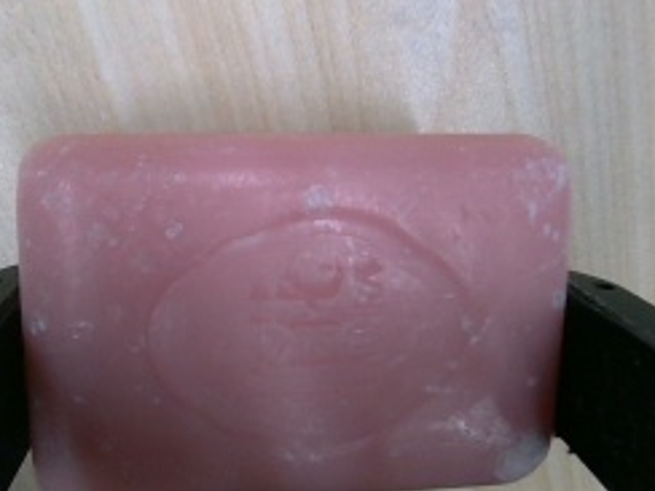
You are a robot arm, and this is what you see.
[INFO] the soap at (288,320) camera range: 0.08 metres
